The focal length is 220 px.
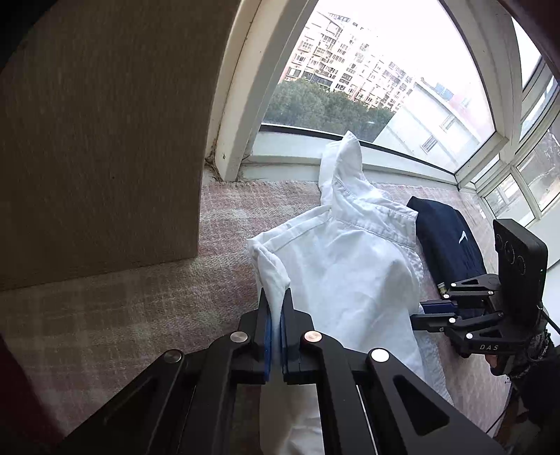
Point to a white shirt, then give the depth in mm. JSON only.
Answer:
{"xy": [343, 266], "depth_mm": 167}

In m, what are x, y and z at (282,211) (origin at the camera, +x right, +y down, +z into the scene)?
(0.005, -0.023, 0.199)

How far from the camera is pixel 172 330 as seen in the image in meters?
0.117

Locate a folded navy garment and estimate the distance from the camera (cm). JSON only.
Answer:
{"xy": [445, 242], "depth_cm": 25.1}

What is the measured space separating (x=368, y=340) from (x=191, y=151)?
0.552ft

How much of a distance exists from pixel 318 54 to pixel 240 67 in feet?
0.383

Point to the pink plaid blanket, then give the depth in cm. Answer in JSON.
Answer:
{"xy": [140, 308], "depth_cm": 11.5}

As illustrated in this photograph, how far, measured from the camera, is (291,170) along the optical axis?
235mm

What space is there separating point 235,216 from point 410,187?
0.348 metres

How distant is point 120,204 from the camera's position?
0.285 ft

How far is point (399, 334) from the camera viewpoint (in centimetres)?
15.3

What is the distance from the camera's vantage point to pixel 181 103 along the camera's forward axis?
0.207ft

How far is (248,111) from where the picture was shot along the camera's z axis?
0.141 meters

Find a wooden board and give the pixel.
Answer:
(98, 140)

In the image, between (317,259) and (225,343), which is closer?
(225,343)

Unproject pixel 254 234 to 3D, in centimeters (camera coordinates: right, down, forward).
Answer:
(-1.8, -0.2, 17.5)

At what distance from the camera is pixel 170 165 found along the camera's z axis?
0.085 metres

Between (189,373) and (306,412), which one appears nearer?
(189,373)

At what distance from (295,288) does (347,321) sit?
0.045 m

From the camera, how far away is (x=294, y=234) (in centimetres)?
17.5

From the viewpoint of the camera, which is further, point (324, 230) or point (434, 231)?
point (434, 231)
